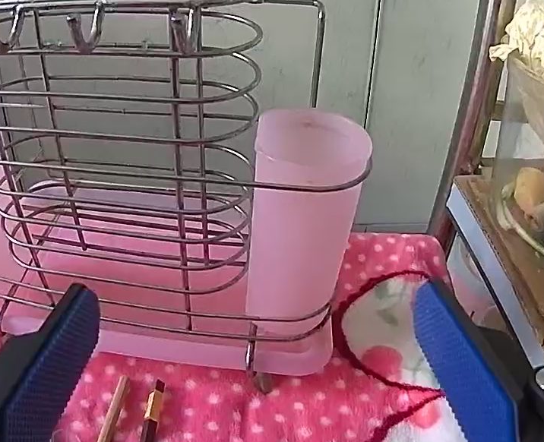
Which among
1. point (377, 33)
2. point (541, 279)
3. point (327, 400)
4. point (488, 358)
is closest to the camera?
point (488, 358)

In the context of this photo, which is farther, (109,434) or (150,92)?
(150,92)

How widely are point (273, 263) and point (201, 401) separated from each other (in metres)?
0.113

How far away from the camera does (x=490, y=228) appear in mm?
395

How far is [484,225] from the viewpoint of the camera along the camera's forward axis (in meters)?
0.401

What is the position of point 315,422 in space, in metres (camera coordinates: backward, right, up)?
(-0.279, 0.028, -0.129)

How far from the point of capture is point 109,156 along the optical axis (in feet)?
3.181

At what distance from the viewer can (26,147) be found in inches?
36.98

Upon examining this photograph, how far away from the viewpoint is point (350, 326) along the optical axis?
0.340 meters

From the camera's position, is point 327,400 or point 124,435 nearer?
point 124,435

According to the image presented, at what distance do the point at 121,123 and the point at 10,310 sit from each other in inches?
27.72

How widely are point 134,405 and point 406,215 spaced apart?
93.9cm

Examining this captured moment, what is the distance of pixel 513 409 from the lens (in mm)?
72

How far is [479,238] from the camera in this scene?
416 millimetres

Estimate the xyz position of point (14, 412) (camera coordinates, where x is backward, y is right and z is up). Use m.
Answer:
(-0.070, -0.045, -0.036)

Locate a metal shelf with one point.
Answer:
[500,26]

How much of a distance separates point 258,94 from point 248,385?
2.296ft

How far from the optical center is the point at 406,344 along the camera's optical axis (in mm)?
321
